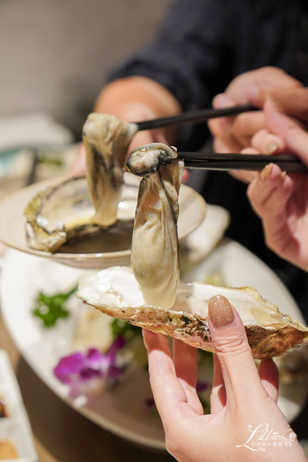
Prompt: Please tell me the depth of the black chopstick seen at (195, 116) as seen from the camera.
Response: 35.1 cm

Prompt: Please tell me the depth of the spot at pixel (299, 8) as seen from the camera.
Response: 50.2 cm

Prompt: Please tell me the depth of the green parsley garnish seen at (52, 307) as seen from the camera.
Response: 41.0 cm

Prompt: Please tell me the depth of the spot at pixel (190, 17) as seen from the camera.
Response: 55.2 cm

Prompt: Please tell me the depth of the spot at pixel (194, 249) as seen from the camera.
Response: 47.8 cm

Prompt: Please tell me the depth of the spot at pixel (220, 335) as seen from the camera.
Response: 22.8 cm

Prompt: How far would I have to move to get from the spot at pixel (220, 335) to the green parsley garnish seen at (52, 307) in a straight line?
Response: 22.0 cm

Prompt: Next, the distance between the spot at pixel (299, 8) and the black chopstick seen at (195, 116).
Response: 24.9 cm

